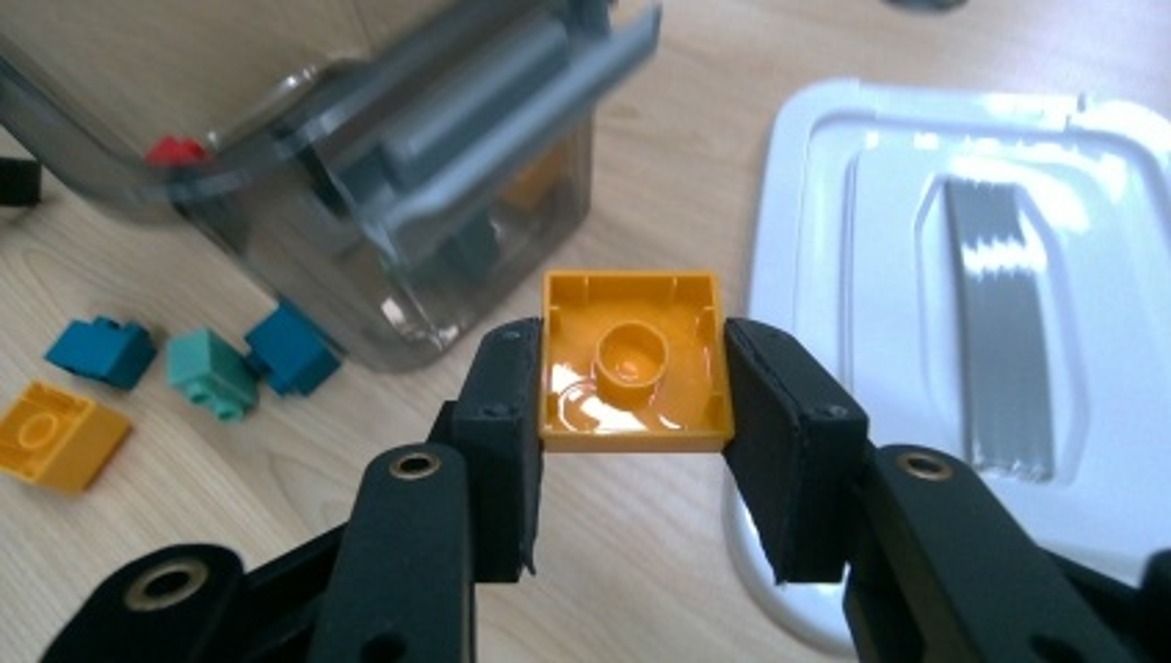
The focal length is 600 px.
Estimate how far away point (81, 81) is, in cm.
25.8
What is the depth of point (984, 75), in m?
0.287
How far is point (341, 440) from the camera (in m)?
0.223
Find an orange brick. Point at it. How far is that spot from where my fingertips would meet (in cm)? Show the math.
Where the fingertips would meet: pixel (631, 366), depth: about 11.2 cm
Orange brick: pixel (64, 437), depth: about 20.9 cm
Ahead = object depth - fingertip depth = 20.9 - 11.2 = 9.7 cm
Right of the fingertips: about -19.1 cm
Down from the fingertips: about 3.1 cm
Total distance = sqrt(ahead^2 + right^2 + down^2) = sqrt(9.7^2 + (-19.1)^2 + 3.1^2) = 21.6 cm
